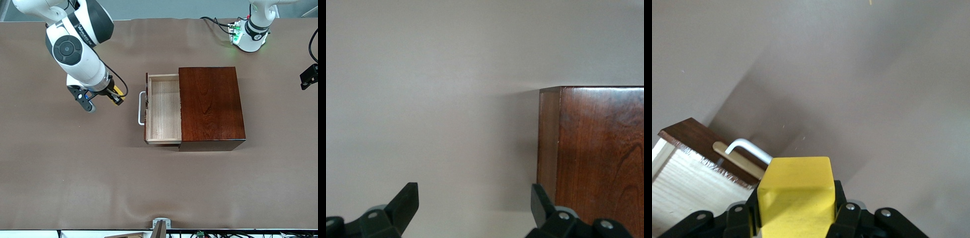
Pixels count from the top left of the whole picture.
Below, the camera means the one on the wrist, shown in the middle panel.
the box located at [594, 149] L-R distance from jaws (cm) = right: 23.0
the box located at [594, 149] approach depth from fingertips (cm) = 22.5
